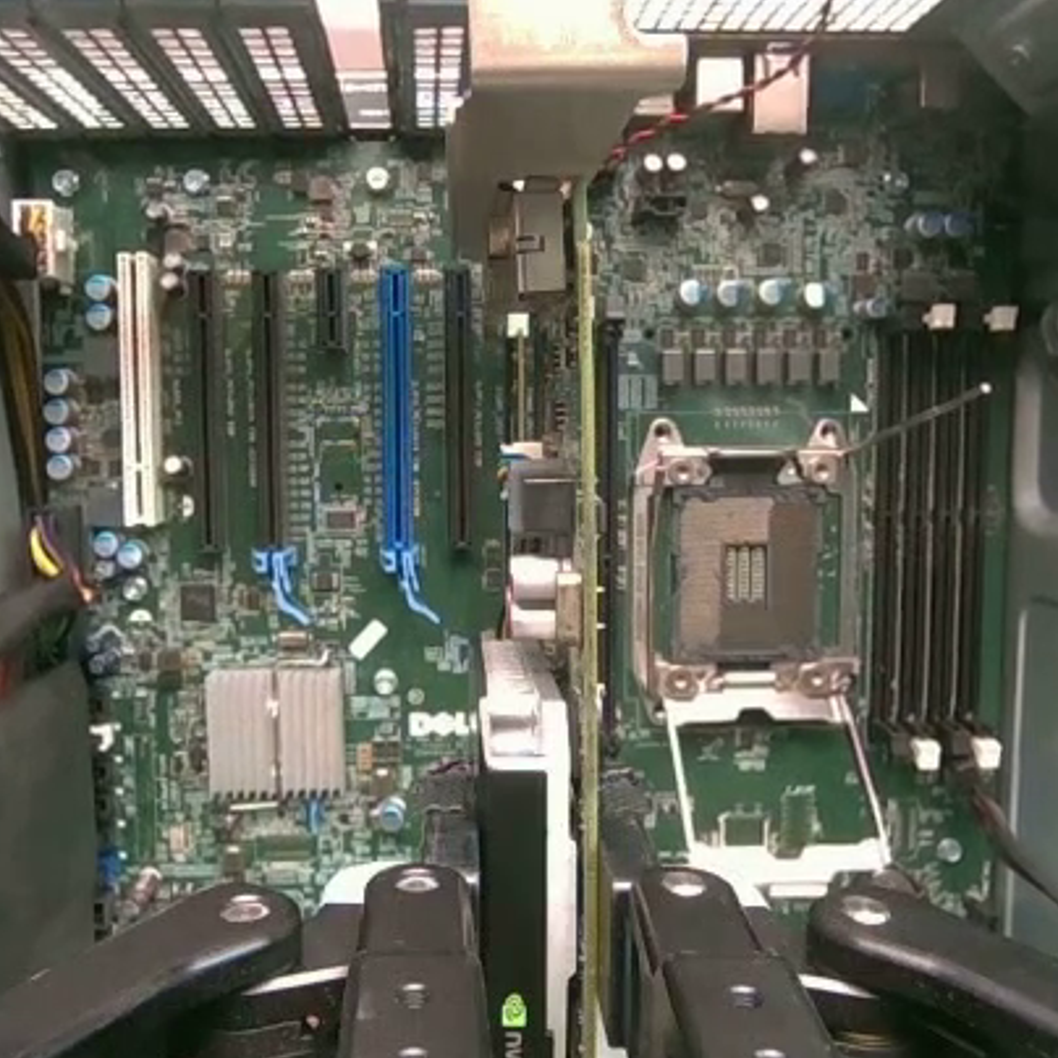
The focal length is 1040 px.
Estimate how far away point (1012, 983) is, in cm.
8.7
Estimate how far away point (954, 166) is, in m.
0.339
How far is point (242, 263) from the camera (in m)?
0.335
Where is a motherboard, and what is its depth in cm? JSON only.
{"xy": [310, 417], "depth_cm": 33.9}
